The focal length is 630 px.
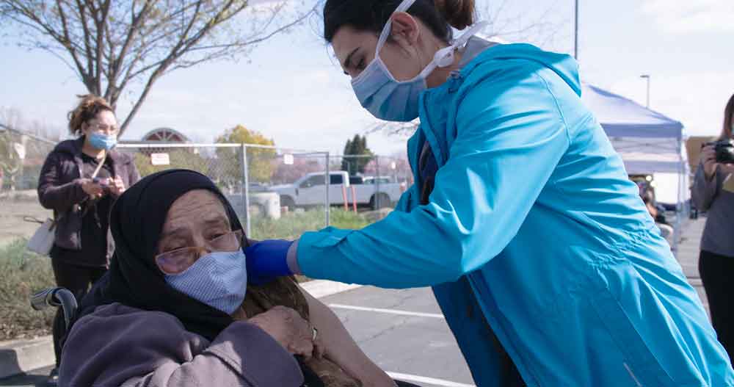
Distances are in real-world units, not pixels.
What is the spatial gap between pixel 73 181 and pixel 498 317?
146 inches

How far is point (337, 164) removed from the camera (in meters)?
18.9

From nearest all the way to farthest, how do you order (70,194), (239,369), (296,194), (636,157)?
(239,369) < (70,194) < (296,194) < (636,157)

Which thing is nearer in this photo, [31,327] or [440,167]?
[440,167]

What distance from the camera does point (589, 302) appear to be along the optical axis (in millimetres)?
1221

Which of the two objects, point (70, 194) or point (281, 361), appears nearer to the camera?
point (281, 361)

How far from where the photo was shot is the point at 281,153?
36.6 ft

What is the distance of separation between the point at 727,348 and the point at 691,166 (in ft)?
57.1

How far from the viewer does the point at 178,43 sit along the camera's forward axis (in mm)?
8195

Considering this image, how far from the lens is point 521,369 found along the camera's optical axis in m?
1.34

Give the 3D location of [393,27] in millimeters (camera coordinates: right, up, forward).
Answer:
(62, 392, 1495)

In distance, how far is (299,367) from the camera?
165 cm

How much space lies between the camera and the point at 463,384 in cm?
446

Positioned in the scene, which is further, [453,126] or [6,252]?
[6,252]

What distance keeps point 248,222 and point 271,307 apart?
267 inches

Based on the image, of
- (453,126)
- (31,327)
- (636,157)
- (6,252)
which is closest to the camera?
(453,126)

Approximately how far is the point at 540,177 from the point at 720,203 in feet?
9.87

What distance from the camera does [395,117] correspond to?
1.75 meters

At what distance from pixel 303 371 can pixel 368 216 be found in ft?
44.6

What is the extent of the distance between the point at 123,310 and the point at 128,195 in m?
0.40

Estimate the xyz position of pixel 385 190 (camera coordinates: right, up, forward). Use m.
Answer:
(0.57, 0.09, 19.17)

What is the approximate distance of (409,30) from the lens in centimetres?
151

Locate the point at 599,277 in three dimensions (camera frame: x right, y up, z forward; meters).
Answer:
(0.45, -0.16, 1.22)
